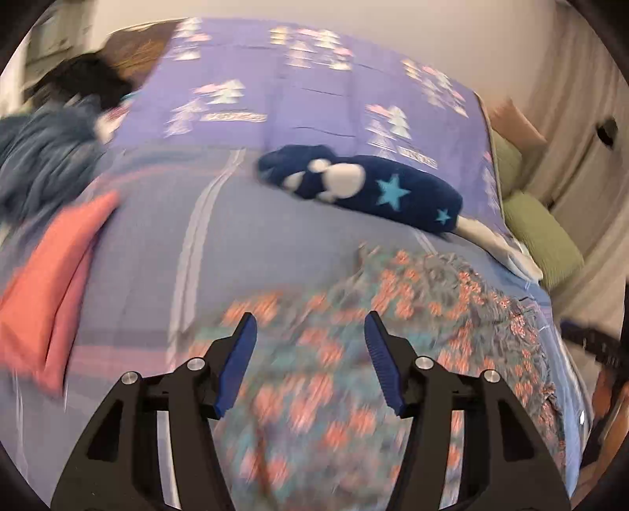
**Can you see the blue bed sheet? (yes/no)**
yes

